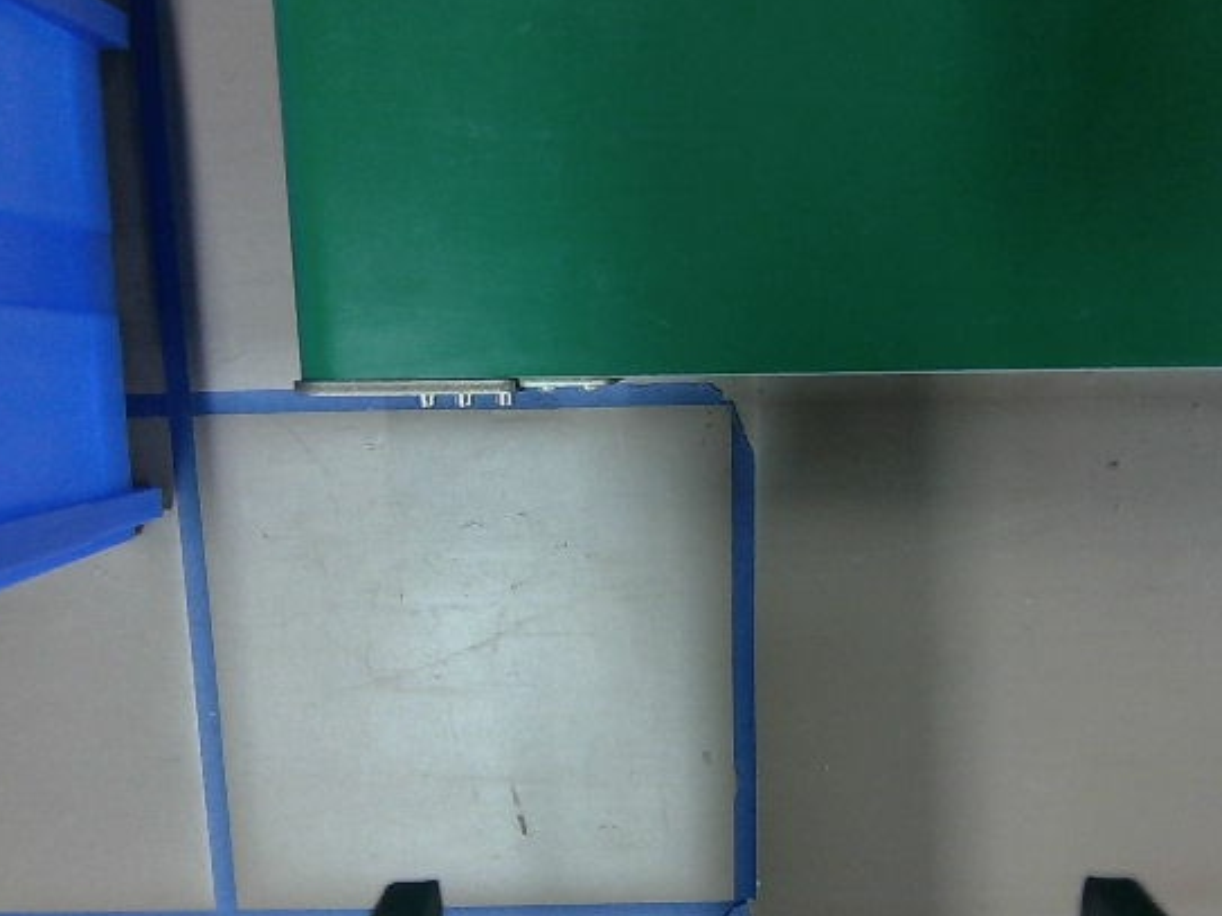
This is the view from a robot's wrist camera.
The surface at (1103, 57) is 7.0 cm above the table.
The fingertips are 30.2 cm off the table.
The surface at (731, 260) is 7.1 cm above the table.
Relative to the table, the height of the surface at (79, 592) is 0.0 cm.
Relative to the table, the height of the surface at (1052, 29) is 7.0 cm.
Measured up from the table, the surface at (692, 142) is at 7.0 cm.
